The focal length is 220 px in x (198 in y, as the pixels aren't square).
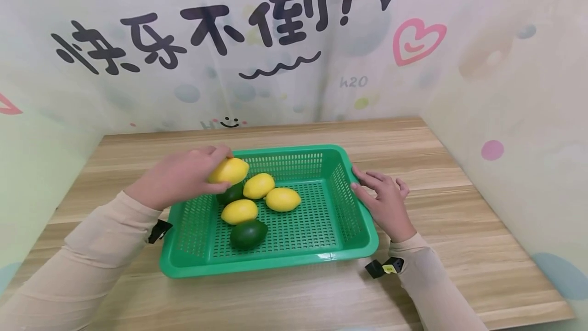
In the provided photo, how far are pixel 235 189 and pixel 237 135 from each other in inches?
10.00

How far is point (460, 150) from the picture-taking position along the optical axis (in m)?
0.592

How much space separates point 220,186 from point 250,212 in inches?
5.28

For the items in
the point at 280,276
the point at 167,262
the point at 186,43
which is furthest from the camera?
the point at 186,43

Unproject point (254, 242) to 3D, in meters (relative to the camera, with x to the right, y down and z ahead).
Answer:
(-0.079, 0.165, 0.423)

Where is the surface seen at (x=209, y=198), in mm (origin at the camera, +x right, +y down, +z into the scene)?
(-193, 82, 498)

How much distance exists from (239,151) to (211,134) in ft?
0.687

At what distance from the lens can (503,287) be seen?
1.339ft

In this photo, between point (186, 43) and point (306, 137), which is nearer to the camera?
point (186, 43)

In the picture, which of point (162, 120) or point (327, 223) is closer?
point (327, 223)

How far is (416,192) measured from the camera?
1.788 ft

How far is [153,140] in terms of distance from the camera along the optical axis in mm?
638

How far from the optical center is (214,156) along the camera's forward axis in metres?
0.334

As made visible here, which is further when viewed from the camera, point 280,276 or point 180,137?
point 180,137

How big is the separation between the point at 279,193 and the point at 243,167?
0.115m

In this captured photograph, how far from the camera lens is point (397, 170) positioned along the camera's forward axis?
1.915 ft

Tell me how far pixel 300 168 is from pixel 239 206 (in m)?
0.183

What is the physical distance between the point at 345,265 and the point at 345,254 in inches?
4.44

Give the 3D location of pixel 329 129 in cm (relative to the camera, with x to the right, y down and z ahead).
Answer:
(11.0, -12.8, 70.5)

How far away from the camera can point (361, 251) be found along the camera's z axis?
13.71 inches

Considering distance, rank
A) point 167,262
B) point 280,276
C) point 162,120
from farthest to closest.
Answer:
point 162,120
point 280,276
point 167,262

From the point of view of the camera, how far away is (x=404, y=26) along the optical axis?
0.508 meters

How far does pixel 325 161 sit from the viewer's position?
516 mm
